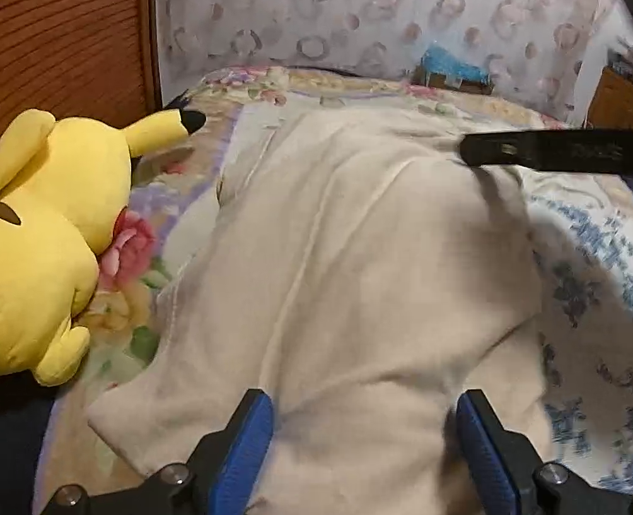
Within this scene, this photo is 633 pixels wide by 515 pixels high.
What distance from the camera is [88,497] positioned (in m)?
0.064

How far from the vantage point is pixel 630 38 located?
135.0 centimetres

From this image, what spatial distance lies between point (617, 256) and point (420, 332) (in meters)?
0.203

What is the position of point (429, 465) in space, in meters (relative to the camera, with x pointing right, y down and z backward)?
(0.031, 0.058, -0.094)

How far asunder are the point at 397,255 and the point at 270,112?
905 millimetres

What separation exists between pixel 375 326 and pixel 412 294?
18 mm

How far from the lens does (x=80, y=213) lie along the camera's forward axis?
1.363 ft

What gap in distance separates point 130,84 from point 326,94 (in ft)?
1.814

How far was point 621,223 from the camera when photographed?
241mm

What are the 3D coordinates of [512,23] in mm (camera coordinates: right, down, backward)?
(913, -1203, -1494)

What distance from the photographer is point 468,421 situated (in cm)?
9.3

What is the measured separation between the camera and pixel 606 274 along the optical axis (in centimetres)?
19.8

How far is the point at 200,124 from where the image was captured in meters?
0.603

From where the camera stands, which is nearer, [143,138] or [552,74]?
[143,138]

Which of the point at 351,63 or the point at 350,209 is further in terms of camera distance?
the point at 351,63

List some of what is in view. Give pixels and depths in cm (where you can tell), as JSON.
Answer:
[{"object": "brown slatted wooden door", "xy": [24, 5]}, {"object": "blue-topped box", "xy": [452, 68], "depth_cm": 162.3}, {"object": "blue-flowered white cloth", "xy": [623, 384], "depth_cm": 14.0}, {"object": "cream garment", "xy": [358, 270], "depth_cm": 12.8}, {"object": "yellow plush toy", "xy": [30, 251]}]

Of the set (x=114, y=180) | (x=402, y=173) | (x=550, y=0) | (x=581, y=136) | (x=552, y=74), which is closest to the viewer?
(x=581, y=136)

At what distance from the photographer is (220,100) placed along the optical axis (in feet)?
3.060
